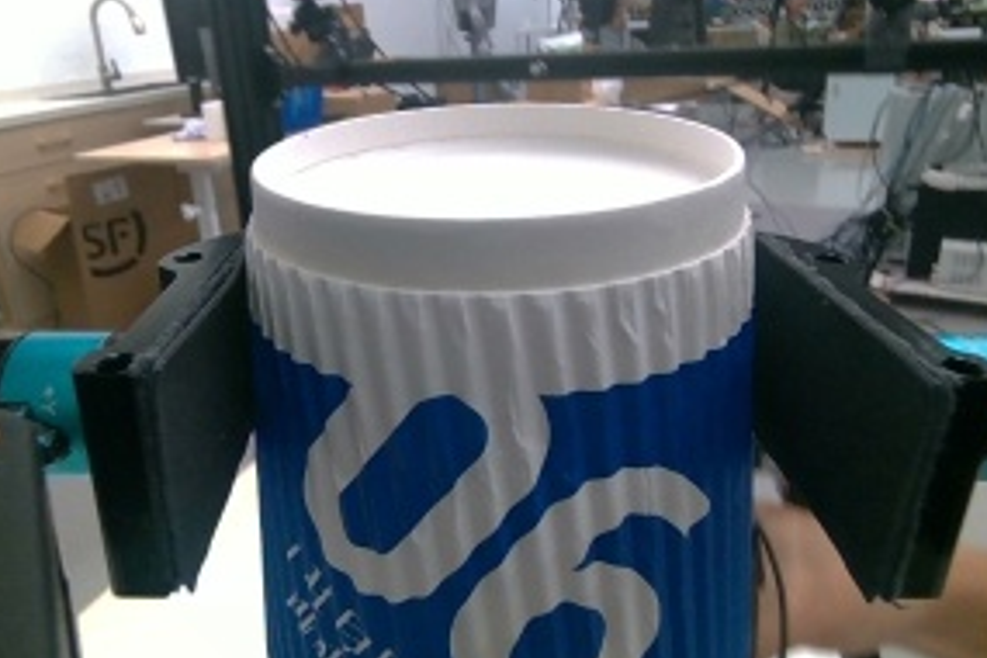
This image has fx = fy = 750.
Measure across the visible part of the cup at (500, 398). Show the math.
Physical size: about 5.5 cm
Endpoints: (258, 398), (749, 398)
Size in the image = 749 - 258 = 491 px
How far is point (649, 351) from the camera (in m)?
0.07
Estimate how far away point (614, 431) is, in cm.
7.3
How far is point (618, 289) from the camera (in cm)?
7.0
